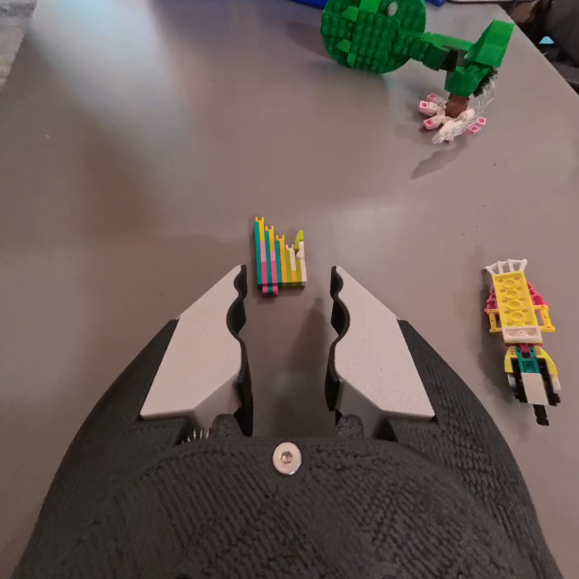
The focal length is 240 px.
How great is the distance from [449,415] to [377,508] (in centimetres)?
3.1

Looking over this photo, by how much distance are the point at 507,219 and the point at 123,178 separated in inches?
12.17

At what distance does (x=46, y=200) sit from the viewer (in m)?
0.176

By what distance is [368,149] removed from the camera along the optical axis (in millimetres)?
220

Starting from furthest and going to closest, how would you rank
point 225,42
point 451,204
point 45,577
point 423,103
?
point 225,42
point 423,103
point 451,204
point 45,577

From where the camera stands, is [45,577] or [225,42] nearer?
[45,577]

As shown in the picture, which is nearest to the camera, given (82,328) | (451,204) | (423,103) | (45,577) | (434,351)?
(45,577)

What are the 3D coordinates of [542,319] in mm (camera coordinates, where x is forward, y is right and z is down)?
(156, 162, 19)

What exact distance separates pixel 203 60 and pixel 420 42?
21.1cm

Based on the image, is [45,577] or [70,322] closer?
[45,577]

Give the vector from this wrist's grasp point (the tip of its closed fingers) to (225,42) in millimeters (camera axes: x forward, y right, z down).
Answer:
(110, -70, -254)

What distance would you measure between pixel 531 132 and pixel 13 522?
18.59 inches

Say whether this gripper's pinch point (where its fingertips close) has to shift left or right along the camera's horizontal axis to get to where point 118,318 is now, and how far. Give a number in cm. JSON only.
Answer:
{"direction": "left", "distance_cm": 10.5}

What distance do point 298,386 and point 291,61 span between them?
322mm

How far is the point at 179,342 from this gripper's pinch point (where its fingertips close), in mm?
85

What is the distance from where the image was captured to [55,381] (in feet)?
0.441

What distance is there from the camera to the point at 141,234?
17.2cm

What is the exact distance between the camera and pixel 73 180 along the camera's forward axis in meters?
0.184

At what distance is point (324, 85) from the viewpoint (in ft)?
0.817

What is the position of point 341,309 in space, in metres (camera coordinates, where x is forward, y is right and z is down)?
(0.100, 0.021, 0.008)

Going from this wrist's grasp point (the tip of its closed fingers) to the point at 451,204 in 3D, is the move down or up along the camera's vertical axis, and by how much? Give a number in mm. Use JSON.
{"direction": "up", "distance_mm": 58}

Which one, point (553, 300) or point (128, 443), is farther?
point (553, 300)

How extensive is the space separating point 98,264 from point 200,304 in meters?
0.110

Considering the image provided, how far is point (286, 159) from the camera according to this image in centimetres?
20.8

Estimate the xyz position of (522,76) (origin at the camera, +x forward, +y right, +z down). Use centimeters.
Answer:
(27.9, 26.7, -24.5)

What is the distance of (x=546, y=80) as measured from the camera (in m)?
0.279

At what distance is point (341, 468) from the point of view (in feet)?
0.159
